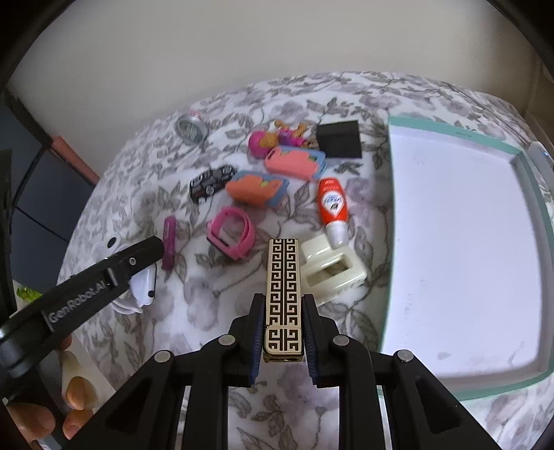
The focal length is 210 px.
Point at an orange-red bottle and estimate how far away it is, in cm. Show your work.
Location: (331, 199)
Edges: (320, 214), (347, 210)
Size in pixels = √((347 - 320)² + (214 - 210)²) = 27 px
True size ≈ 2.6 cm
Depth = focal length · true size / size in pixels = 210 · 2.6 / 27 = 20.2 cm
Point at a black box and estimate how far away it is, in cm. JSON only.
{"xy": [337, 139], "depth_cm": 21.2}
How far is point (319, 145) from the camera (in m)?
0.23
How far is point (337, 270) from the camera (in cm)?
17.3
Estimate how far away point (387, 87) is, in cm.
28.0
